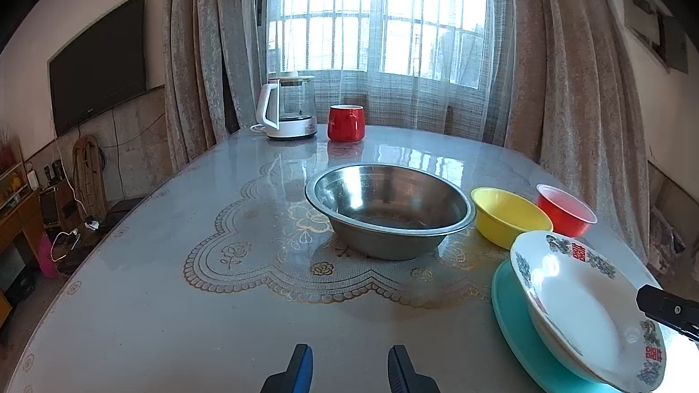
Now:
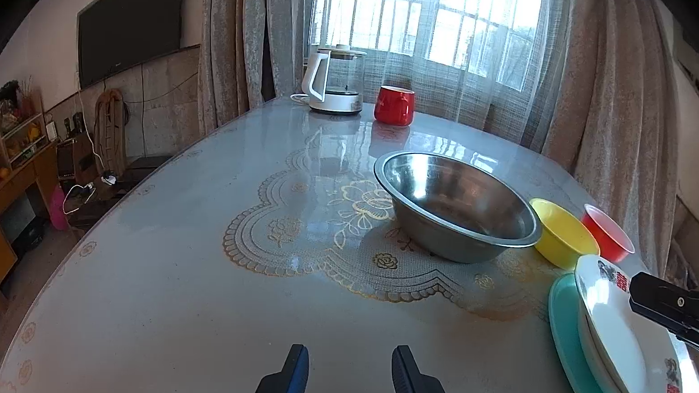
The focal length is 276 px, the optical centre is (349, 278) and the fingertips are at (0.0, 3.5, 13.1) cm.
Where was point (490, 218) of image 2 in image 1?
[427, 214]
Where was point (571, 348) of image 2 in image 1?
[519, 327]
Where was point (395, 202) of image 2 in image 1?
[327, 216]
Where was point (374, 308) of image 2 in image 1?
[308, 311]
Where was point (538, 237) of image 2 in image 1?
[469, 222]
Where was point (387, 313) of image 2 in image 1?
[319, 314]
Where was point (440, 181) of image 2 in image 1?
[374, 187]
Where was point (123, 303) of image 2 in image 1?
[105, 329]
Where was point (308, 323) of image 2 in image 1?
[252, 330]
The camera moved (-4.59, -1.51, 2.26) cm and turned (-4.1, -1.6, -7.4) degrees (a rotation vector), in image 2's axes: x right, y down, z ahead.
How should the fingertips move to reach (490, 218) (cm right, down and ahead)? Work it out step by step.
Same point in image 1: (427, 214)
Lens distortion: too large to triangulate
Depth ≈ 28.0 cm
Right of the camera ≈ 16.1 cm
Down from the camera ≈ -6.8 cm
From the fingertips = (right, down, depth) - fingertips = (16.1, -6.8, 28.0) - (0.0, 3.5, 13.1) = (16.1, -10.3, 14.9) cm
Between the fingers? no
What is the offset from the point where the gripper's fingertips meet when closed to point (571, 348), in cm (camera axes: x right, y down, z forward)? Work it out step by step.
Same point in image 1: (519, 327)
Lens distortion: too large to triangulate
Depth ≈ 16.8 cm
Right of the camera ≈ 18.5 cm
Down from the camera ≈ 5.8 cm
From the fingertips = (right, down, depth) - fingertips = (18.5, 5.8, 16.8) - (0.0, 3.5, 13.1) = (18.5, 2.3, 3.7) cm
Between the fingers? no
